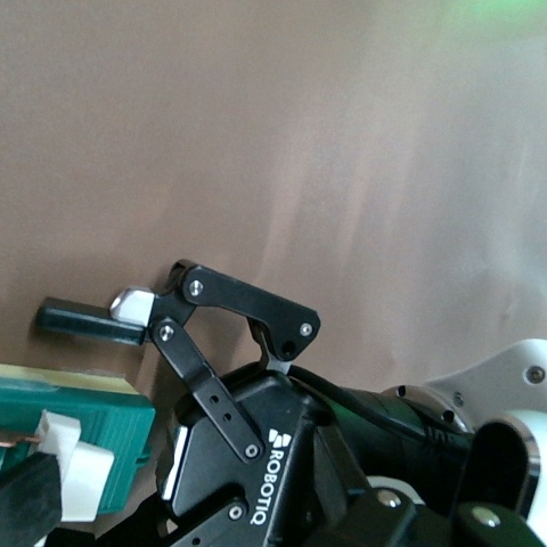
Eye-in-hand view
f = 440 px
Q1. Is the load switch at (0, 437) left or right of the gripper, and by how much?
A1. 5.3 cm left.

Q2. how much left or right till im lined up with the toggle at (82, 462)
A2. 3.1 cm left.

